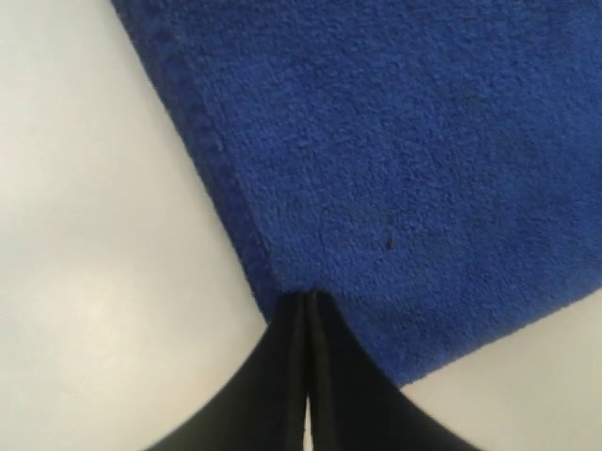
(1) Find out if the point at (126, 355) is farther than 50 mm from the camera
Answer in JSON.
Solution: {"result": true}
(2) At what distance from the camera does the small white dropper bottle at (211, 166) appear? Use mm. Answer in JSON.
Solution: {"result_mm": null}
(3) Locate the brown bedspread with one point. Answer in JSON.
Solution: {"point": null}
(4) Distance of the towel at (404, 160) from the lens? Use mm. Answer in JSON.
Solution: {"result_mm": 120}
